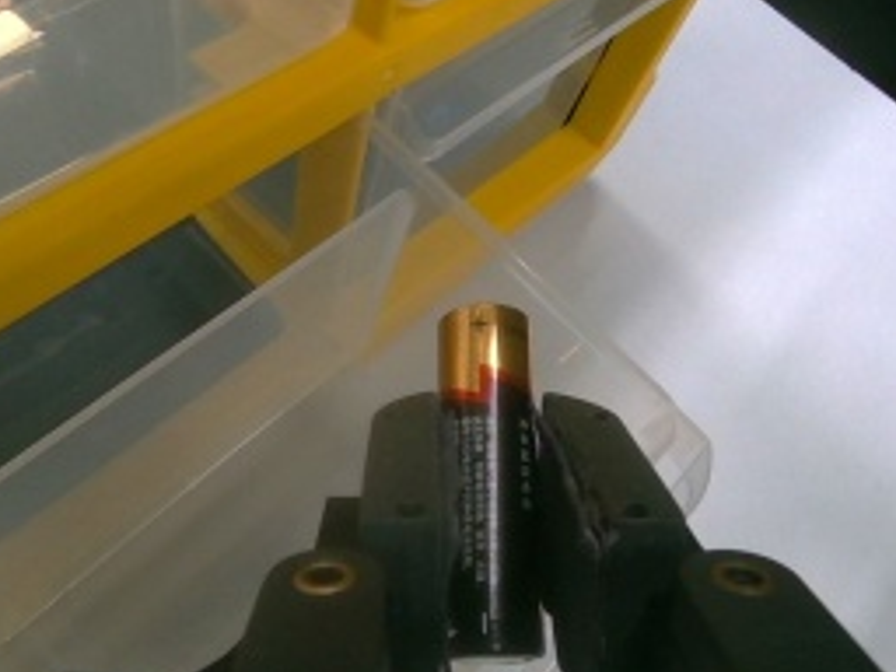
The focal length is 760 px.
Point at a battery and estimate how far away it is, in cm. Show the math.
Pixel: (495, 631)
Endpoints: (484, 305), (497, 655)
Span in pixels = √((497 − 484)² + (655 − 305)²) = 350 px
True span ≈ 4.1 cm
Depth = focal length × true span ÷ span in pixels = 760 × 4.1 ÷ 350 = 8.9 cm
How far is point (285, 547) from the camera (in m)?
0.21
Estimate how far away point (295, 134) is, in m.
0.13
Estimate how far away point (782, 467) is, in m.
0.26
